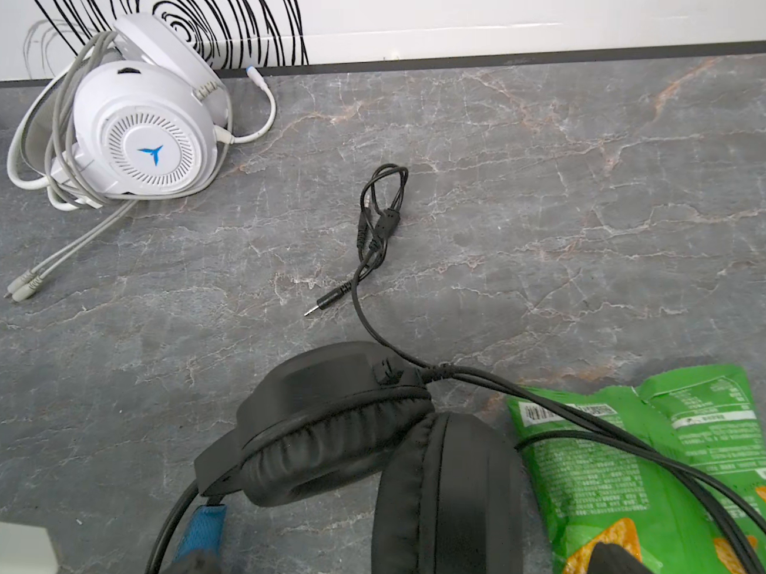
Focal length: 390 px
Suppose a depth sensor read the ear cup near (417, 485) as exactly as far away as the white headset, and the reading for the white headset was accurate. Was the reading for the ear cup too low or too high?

too high

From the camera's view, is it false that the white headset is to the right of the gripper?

yes

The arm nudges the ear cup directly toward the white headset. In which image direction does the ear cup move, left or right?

left

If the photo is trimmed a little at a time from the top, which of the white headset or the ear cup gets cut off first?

the white headset

